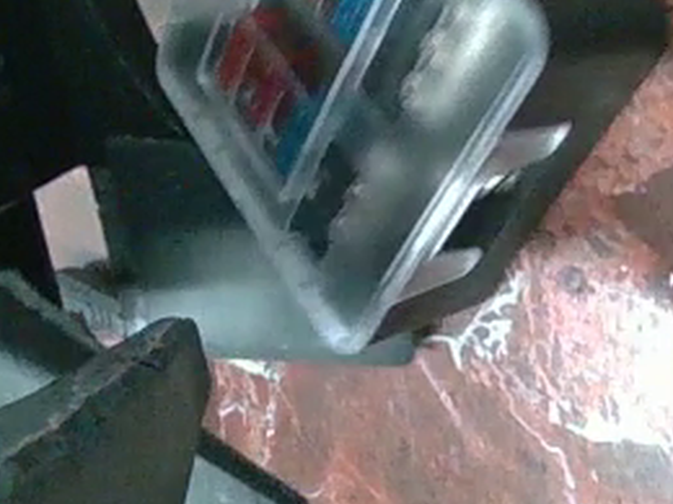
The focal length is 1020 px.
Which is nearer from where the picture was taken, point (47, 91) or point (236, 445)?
point (47, 91)

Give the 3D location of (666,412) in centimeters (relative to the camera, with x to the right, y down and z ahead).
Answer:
(6.1, 3.0, 18.4)

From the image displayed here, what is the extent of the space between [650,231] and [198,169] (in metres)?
0.101

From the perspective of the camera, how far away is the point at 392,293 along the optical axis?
0.593 ft

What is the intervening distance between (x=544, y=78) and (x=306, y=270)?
67mm

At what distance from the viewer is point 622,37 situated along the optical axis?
0.507 feet

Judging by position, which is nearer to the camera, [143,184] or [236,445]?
[143,184]

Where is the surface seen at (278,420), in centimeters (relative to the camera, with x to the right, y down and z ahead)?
(-1.6, 4.9, 30.1)

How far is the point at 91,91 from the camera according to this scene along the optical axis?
0.227 meters

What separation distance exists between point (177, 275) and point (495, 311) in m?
0.074

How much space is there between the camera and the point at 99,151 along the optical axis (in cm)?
23.3

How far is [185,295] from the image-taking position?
23.9 centimetres

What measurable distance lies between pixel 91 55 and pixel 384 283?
8.9cm

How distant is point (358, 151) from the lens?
0.179m

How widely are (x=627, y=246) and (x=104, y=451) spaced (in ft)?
0.349

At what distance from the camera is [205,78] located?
21.3 centimetres

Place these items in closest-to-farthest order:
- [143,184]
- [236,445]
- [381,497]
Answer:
[143,184]
[381,497]
[236,445]

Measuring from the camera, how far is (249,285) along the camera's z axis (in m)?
0.232

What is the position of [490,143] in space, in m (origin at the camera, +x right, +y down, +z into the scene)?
(0.024, -0.017, 0.157)

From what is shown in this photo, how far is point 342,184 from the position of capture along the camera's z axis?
7.24 inches

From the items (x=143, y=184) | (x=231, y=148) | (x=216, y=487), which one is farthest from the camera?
(x=143, y=184)

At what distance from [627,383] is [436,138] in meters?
0.064

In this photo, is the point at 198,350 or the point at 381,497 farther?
the point at 381,497
